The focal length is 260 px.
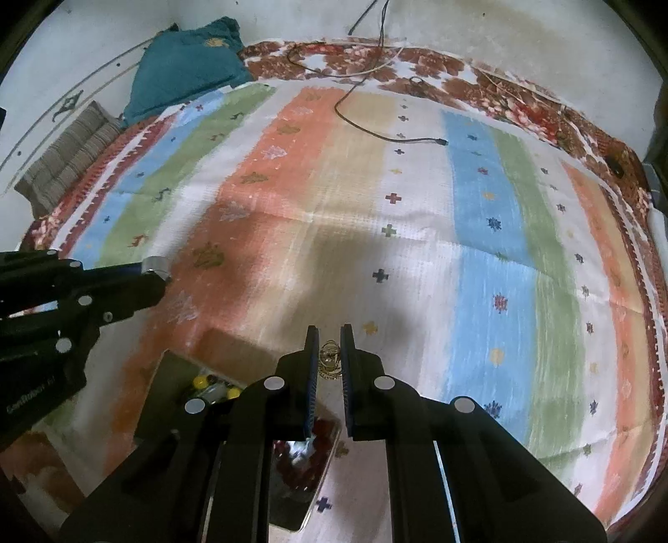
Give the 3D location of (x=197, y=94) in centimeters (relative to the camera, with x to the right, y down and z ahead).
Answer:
(-36.8, -48.5, 49.7)

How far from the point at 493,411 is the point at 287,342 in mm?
213

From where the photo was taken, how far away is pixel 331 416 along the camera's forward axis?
19.6 centimetres

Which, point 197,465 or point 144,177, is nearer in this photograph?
point 197,465

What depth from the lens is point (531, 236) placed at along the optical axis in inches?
11.16

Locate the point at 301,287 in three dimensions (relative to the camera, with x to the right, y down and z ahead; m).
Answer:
(-0.032, 0.014, 0.255)

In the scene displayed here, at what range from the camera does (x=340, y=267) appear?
0.266m

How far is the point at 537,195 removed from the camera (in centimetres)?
33.2

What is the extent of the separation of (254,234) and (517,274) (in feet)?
1.046

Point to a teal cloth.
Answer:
(188,63)

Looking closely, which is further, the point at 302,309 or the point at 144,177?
the point at 144,177

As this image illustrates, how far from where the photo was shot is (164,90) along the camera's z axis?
475 millimetres

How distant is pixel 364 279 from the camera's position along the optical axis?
25.8cm

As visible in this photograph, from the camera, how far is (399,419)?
0.062m

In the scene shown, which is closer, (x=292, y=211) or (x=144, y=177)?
(x=292, y=211)

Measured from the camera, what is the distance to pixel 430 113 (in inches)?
17.02

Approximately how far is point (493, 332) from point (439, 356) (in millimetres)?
70

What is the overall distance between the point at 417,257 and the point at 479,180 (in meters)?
0.198
